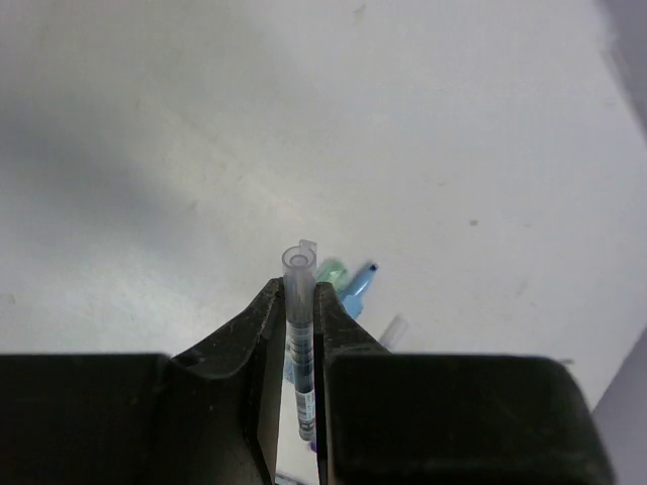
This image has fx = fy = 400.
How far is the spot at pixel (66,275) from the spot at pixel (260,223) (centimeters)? 12.7cm
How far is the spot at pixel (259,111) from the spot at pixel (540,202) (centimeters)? 30.3cm
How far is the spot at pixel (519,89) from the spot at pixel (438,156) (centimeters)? 10.6cm
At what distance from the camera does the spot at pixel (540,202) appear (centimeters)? 40.2cm
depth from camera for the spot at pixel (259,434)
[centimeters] 8.2cm
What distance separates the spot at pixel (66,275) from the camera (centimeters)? 24.3cm
